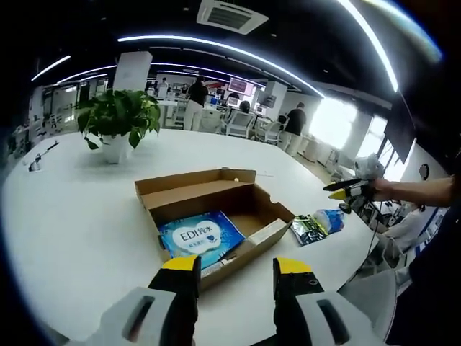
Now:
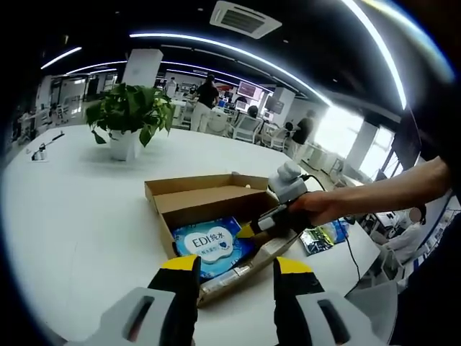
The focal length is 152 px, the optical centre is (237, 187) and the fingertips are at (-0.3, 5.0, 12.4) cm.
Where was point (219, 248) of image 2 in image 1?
[206, 241]
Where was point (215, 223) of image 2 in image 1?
[202, 217]
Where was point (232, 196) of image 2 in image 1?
[219, 190]
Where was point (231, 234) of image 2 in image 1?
[219, 227]
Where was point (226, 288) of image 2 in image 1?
[212, 280]
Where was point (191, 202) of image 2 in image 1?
[179, 198]
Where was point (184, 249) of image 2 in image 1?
[172, 244]
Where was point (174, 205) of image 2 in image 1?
[161, 202]
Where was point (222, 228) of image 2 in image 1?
[210, 221]
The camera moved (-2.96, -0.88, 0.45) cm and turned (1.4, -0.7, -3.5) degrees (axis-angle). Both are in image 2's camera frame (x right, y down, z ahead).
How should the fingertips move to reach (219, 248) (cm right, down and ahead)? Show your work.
Same point in image 1: (206, 241)
Lens distortion: small
Without the rotation = (206, 241) rotated by (-1.4, 0.7, 3.5) degrees = (204, 243)
Parallax in x = 204 − 219 = -15 px
Pixels from centre = 204 − 237 = -33 px
Depth = (focal length × move right − pixels from centre × move ahead) ÷ parallax = (152 × (-2.96) − (-33) × 0.45) ÷ (-15) = (-449.92 − (-14.85)) ÷ (-15) = -435.07 ÷ (-15) = 29.0 cm
Right of the camera ≈ -3.8 cm
Down from the camera ≈ 12.3 cm
From the fingertips = (right, down, depth) − fingertips = (-3.8, 12.3, 29.0) − (-0.3, 5.0, 12.4) = (-3.5, 7.3, 16.6) cm
Between the fingers? no
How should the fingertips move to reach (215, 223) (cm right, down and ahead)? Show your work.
Same point in image 1: (202, 217)
Lens distortion: small
Without the rotation = (202, 217) rotated by (-1.4, 0.7, 3.5) degrees = (202, 219)
Parallax in x = 202 − 215 = -13 px
Pixels from centre = 202 − 237 = -35 px
Depth = (focal length × move right − pixels from centre × move ahead) ÷ parallax = (152 × (-2.96) − (-35) × 0.45) ÷ (-13) = (-449.92 − (-15.75)) ÷ (-13) = -434.17 ÷ (-13) = 33.4 cm
Right of the camera ≈ -5.1 cm
Down from the camera ≈ 7.9 cm
From the fingertips = (right, down, depth) − fingertips = (-5.1, 7.9, 33.4) − (-0.3, 5.0, 12.4) = (-4.8, 2.9, 21.0) cm
Between the fingers? no
